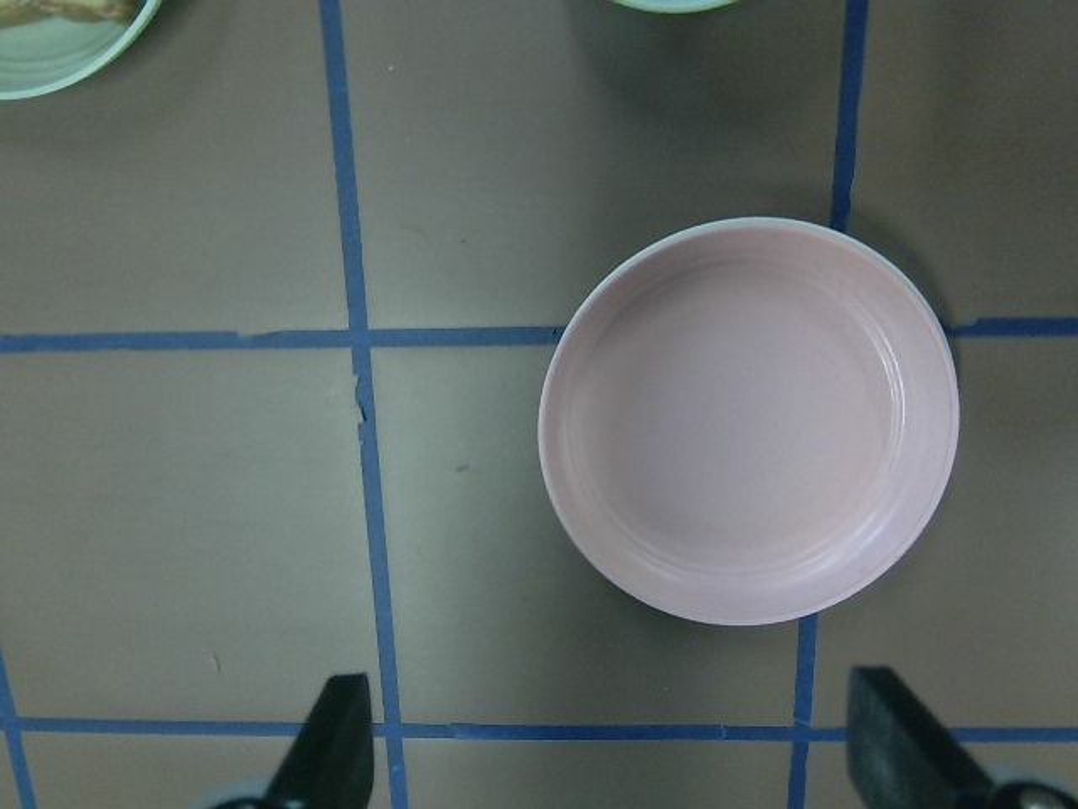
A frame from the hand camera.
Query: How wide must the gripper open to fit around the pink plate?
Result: 0.199 metres
